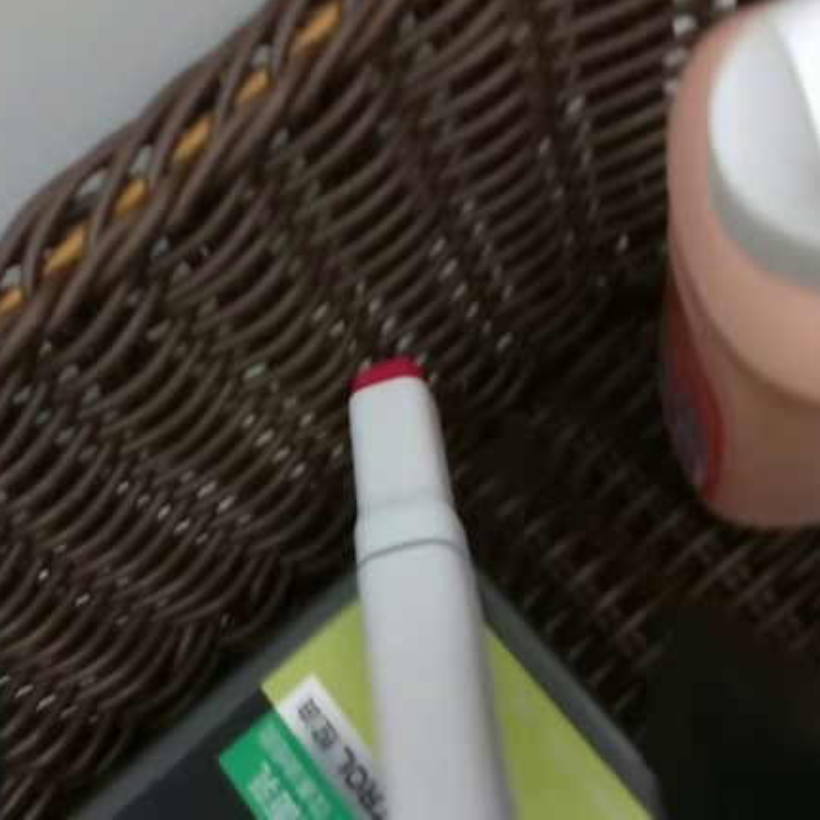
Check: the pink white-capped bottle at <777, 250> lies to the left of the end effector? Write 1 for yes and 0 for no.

0

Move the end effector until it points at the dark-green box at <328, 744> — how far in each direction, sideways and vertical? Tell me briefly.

3 millimeters to the right and 46 millimeters down, roughly.

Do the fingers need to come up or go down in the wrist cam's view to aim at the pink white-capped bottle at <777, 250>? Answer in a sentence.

Head up to aim at the pink white-capped bottle at <777, 250>.

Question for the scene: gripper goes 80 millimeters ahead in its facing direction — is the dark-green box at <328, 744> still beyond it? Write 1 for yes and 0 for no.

0

